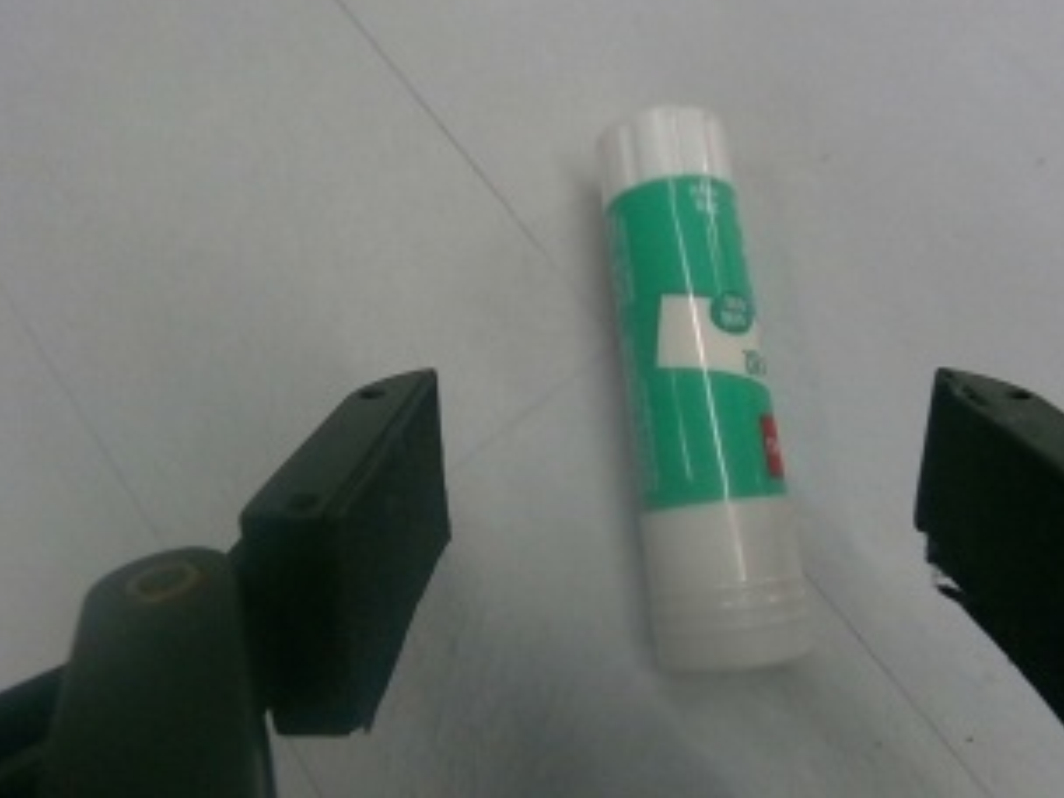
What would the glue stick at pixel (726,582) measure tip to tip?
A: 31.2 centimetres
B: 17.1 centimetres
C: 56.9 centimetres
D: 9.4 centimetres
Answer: D: 9.4 centimetres
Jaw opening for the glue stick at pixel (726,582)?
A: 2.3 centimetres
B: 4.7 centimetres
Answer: A: 2.3 centimetres
